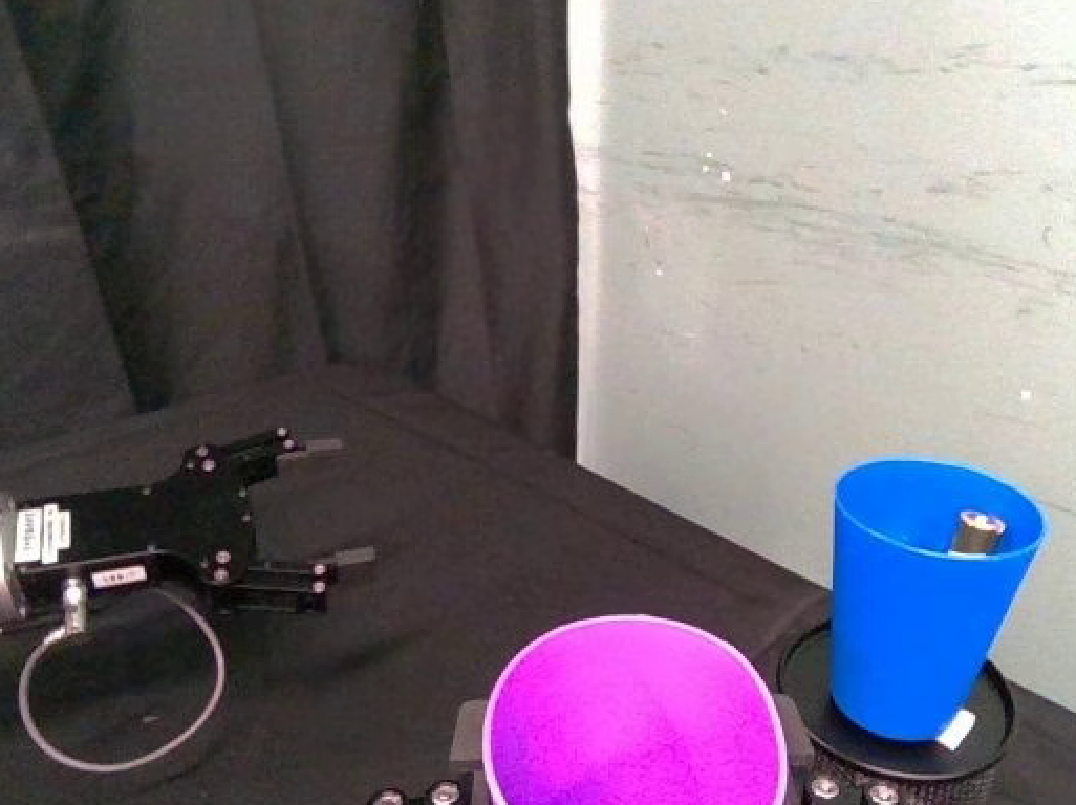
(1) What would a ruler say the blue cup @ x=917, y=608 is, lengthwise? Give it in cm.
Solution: The actual length of the blue cup @ x=917, y=608 is close to 9.4 centimetres.
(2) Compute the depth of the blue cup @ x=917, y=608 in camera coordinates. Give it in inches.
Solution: The distance from the camera to the blue cup @ x=917, y=608 is 9.8 inches.
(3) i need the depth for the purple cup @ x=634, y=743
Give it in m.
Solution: The purple cup @ x=634, y=743 sits 0.171 metres from the camera.
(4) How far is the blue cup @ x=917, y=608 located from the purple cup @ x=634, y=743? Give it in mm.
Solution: As the crow flies, the blue cup @ x=917, y=608 to the purple cup @ x=634, y=743 is 121 millimetres.
